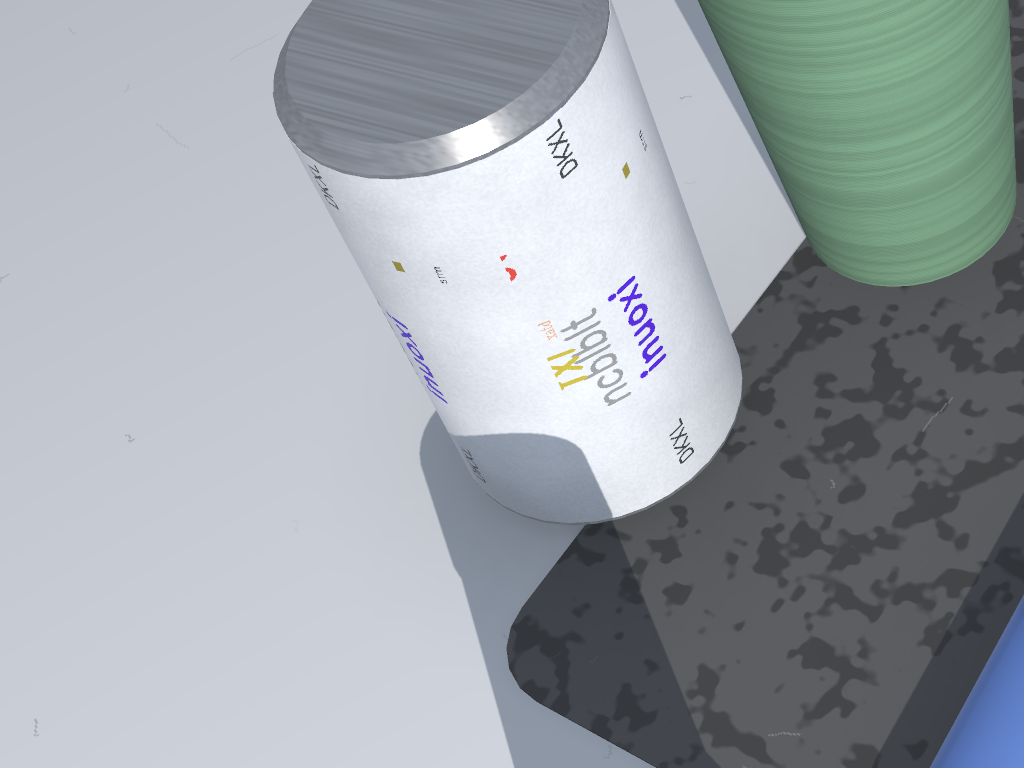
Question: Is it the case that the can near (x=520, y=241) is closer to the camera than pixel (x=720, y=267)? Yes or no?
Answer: yes

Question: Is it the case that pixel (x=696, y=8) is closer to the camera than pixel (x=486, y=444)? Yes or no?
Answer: no

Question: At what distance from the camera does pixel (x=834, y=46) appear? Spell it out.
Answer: forty-three centimetres

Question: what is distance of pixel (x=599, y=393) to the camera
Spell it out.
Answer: forty-five centimetres

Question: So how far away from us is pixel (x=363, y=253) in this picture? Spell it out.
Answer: forty-three centimetres

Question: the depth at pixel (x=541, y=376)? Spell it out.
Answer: forty-four centimetres

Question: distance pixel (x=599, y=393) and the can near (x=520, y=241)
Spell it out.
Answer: five centimetres

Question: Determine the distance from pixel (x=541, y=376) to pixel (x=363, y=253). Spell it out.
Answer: four centimetres

